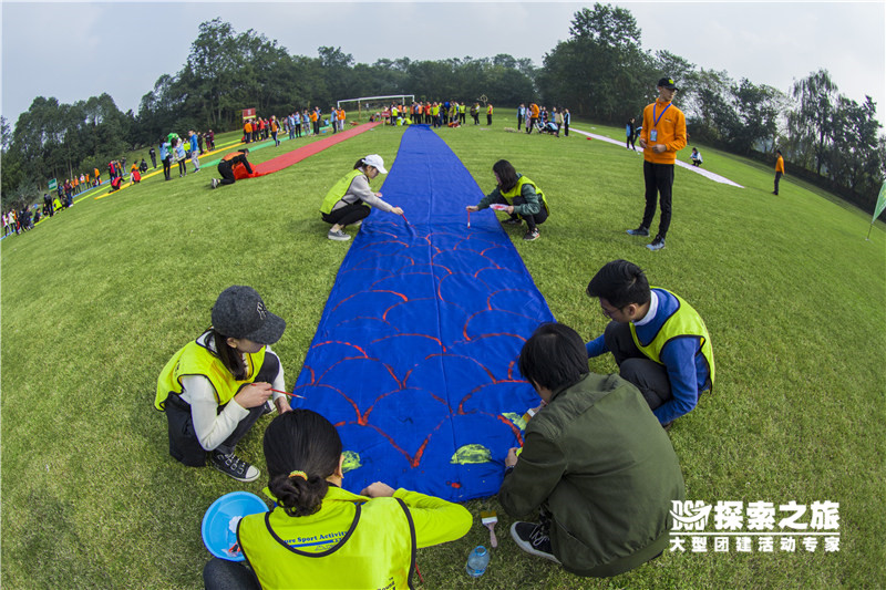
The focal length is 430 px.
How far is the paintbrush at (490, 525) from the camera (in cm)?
209.8
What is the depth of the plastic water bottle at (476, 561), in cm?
197.9
